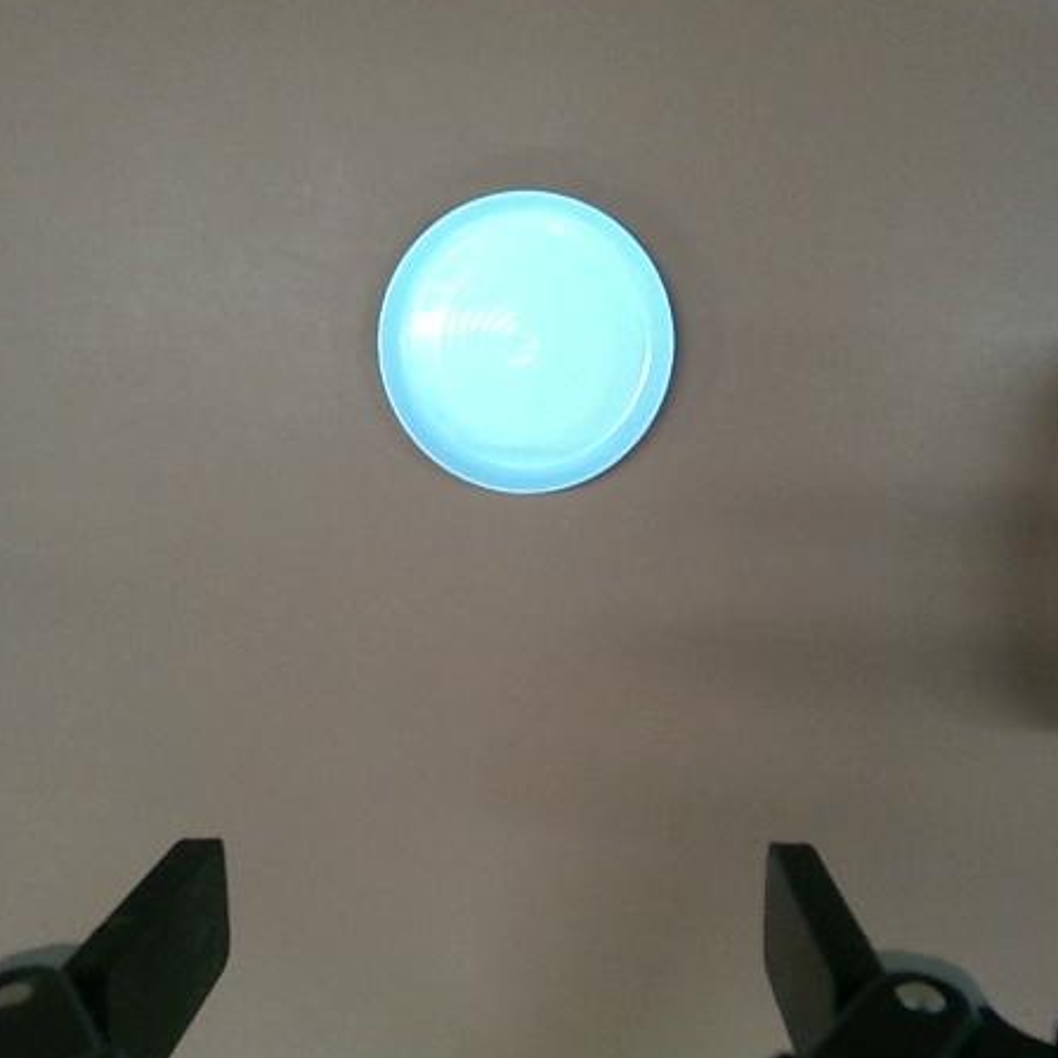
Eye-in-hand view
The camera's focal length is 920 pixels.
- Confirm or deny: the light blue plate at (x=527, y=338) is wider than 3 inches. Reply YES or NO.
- YES
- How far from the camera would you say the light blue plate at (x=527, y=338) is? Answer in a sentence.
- From where the picture was taken, the light blue plate at (x=527, y=338) is about 23.0 inches away.
